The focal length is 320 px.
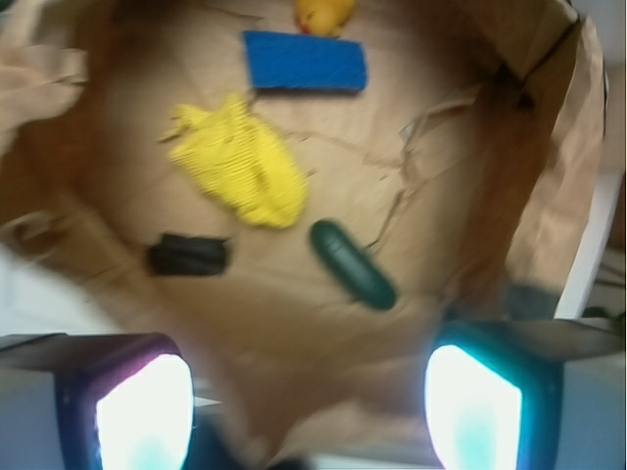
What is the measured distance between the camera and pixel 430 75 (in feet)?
0.654

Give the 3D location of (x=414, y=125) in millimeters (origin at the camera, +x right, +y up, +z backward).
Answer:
(75, 73, -205)

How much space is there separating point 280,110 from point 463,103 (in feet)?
0.356

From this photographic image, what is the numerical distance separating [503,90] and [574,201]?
0.365 ft

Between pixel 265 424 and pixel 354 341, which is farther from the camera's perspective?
pixel 354 341

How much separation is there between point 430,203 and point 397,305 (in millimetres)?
71

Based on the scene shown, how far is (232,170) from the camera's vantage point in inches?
6.61

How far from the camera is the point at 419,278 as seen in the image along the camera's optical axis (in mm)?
220

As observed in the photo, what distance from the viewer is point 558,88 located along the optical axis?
4.75 inches

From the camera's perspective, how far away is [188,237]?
8.26 inches

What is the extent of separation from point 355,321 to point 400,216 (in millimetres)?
75

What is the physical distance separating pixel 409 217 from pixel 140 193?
177 mm

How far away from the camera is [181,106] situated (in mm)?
189

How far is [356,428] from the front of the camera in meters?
0.118

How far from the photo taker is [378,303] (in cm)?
19.9

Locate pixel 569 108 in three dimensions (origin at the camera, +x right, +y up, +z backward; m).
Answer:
(0.100, 0.049, -0.109)

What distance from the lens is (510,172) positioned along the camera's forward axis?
192 millimetres

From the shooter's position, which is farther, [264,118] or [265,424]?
[264,118]

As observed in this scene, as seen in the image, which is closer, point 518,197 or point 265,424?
point 265,424

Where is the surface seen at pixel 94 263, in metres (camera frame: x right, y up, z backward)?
(-0.089, -0.010, -0.137)

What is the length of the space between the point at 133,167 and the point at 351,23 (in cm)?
16.2
